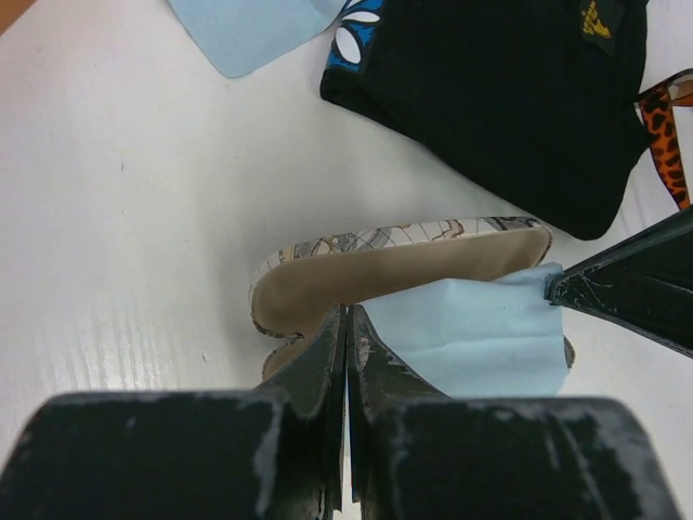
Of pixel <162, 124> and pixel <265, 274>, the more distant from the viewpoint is pixel <162, 124>.
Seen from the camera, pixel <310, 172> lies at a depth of 0.23 m.
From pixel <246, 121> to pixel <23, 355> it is 0.15 m.
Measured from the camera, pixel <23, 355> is 0.18 m away.
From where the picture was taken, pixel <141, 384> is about 0.19 m away.
